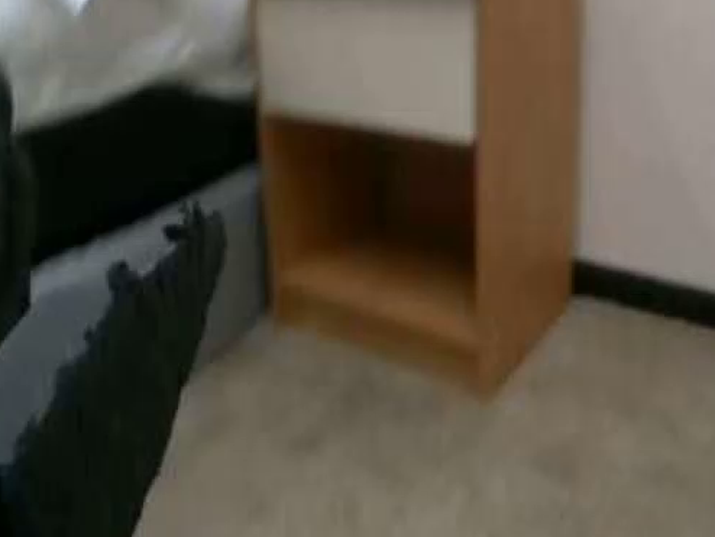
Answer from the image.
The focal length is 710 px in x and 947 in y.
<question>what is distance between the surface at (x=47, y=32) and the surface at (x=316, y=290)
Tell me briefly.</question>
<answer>Approximately 46.0 centimeters.</answer>
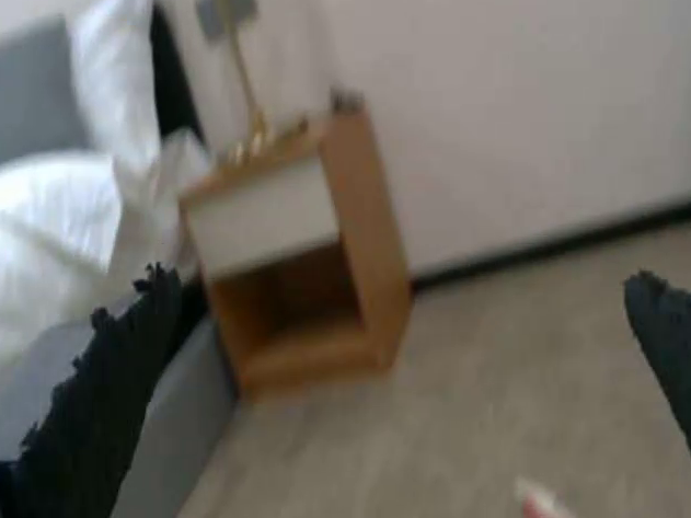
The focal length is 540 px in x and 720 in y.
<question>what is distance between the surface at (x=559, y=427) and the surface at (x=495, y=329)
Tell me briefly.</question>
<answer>Approximately 32.8 centimeters.</answer>
